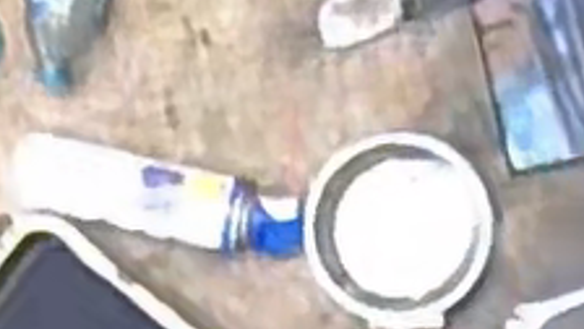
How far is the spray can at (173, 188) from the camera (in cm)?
130.2
